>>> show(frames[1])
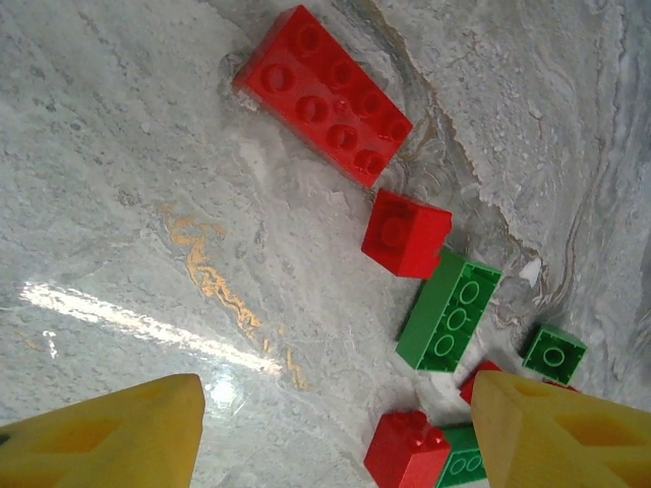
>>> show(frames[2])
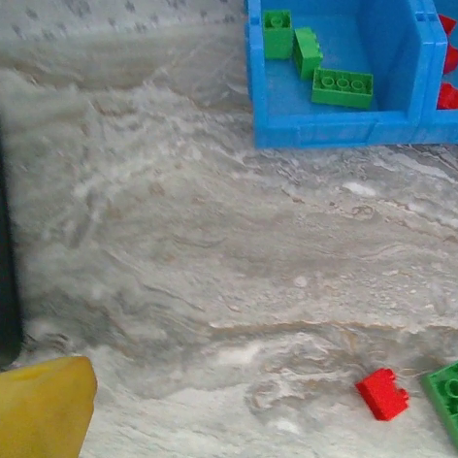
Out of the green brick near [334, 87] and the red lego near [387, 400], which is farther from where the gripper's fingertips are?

the green brick

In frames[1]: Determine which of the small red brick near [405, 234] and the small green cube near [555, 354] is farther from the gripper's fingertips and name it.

the small green cube

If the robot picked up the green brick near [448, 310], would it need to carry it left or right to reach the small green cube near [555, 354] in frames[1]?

right

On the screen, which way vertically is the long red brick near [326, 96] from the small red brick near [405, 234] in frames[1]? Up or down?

up

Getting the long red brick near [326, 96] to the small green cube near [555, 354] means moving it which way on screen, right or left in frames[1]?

right

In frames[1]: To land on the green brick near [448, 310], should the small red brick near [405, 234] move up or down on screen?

down

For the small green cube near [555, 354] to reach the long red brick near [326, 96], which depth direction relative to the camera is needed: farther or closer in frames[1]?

closer

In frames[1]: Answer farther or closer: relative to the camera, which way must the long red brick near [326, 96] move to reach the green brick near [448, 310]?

farther

